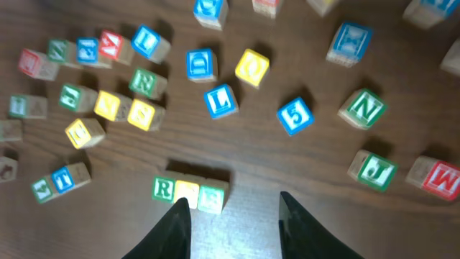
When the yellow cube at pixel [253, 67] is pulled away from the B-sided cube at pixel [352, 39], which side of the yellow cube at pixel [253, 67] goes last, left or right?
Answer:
right
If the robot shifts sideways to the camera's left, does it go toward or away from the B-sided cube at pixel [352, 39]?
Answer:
away from
